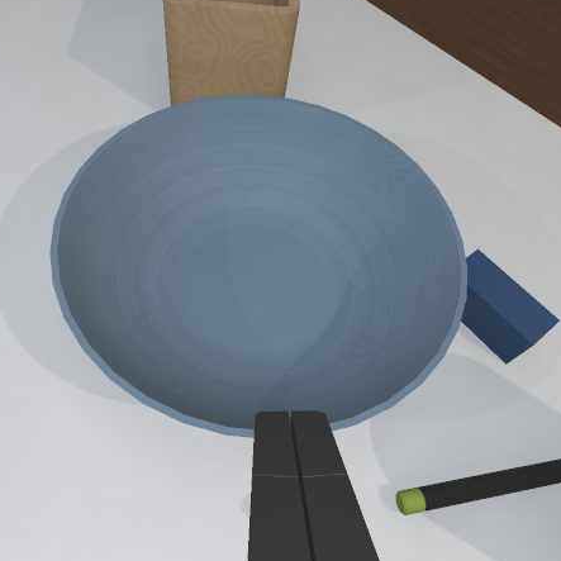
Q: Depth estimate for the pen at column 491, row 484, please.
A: Approximately 21.8 cm.
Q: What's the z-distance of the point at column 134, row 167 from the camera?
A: Approximately 25.4 cm.
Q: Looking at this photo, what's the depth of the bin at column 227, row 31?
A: Approximately 27.0 cm.
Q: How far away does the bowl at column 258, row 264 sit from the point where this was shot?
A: Approximately 27.0 cm.
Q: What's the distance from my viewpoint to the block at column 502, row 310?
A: Approximately 24.9 cm.
